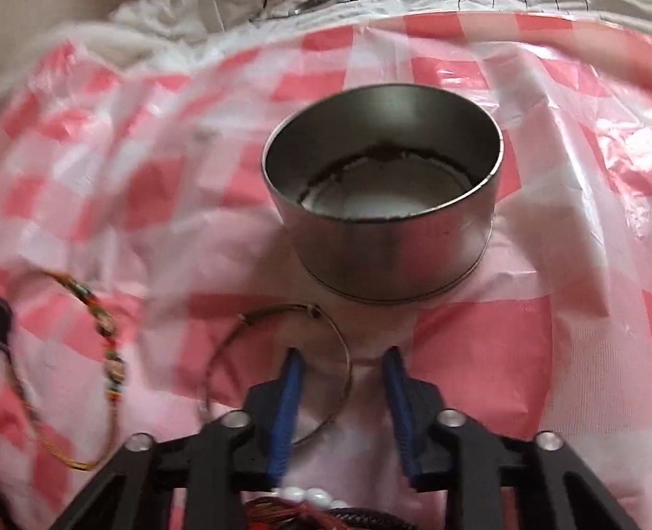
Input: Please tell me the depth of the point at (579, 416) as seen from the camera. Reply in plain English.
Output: Its depth is about 6.6 centimeters.
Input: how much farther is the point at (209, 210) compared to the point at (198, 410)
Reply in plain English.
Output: Estimated 5.9 centimeters.
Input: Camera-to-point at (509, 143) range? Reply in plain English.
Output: Roughly 15.2 centimeters from the viewpoint.
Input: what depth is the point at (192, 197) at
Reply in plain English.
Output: The camera is 19.8 centimeters from the point at (192, 197).
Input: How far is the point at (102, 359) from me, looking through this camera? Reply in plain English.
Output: Somewhere near 16.0 centimeters.
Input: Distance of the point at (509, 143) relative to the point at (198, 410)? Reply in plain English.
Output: Estimated: 20.9 centimeters.
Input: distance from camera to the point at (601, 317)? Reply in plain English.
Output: Somewhere near 7.5 centimeters.
